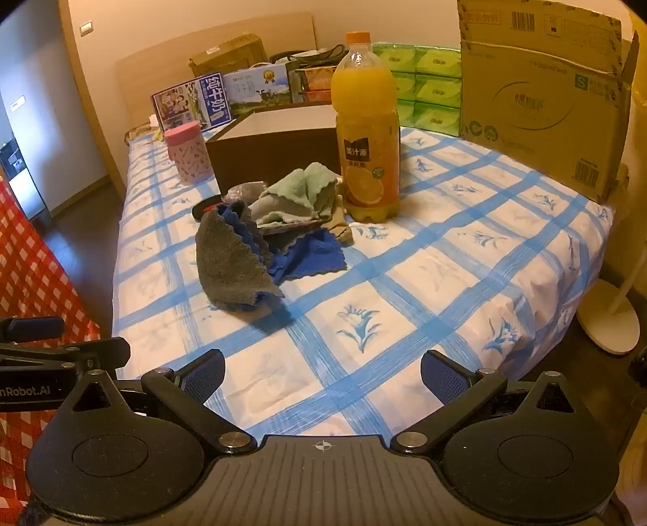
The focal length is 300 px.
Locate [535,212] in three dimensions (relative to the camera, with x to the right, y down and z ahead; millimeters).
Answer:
(361, -115, 413)

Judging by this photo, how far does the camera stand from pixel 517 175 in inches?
19.84

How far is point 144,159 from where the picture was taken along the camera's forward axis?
90.3cm

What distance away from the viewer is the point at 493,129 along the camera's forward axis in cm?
56.8

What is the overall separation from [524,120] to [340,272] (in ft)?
1.791

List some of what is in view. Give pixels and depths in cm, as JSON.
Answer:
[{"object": "dark open box", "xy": [269, 154], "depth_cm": 47.6}, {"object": "blue cloth", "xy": [312, 253], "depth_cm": 38.7}, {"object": "grey towel", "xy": [231, 264], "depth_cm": 33.5}, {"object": "pink canister", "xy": [189, 152], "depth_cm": 58.5}, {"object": "pale green cloth", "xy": [302, 191], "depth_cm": 39.3}, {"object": "orange juice bottle", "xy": [366, 133], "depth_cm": 34.8}]

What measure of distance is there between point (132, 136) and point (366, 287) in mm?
1639

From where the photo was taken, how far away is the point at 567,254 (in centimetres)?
33.4

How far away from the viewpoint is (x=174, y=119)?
912 mm

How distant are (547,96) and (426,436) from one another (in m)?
0.676

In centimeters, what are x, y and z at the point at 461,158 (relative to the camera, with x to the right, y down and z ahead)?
(30.7, -26.8, 57.8)

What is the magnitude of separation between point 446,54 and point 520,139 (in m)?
0.289

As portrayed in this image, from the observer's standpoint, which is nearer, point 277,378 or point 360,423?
point 360,423

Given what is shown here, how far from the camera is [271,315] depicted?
1.089 feet

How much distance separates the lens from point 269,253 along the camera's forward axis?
13.72 inches

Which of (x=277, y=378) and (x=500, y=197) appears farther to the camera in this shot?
(x=500, y=197)

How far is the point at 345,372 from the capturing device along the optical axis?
0.889 ft
